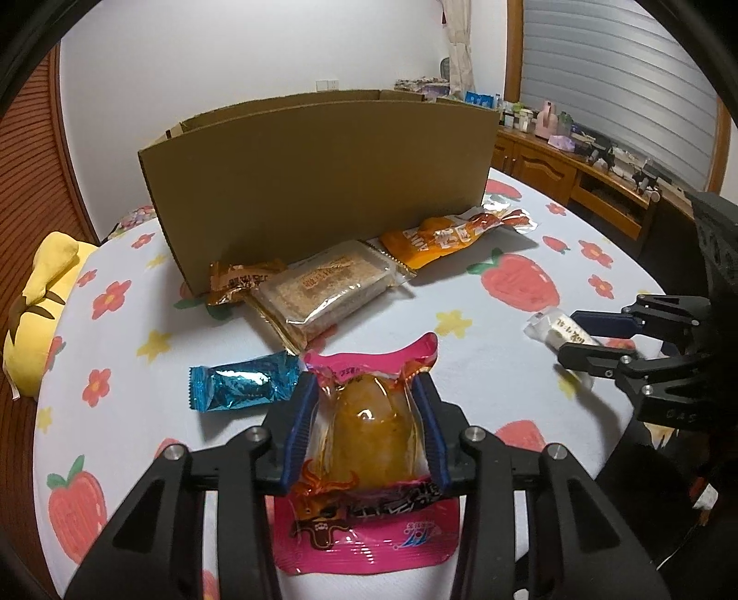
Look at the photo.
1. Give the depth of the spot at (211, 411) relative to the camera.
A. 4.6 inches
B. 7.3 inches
A
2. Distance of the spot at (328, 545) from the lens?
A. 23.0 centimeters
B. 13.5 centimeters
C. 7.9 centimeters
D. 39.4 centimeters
C
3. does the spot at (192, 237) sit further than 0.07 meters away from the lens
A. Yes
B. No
A
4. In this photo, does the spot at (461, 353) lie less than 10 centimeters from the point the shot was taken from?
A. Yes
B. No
B
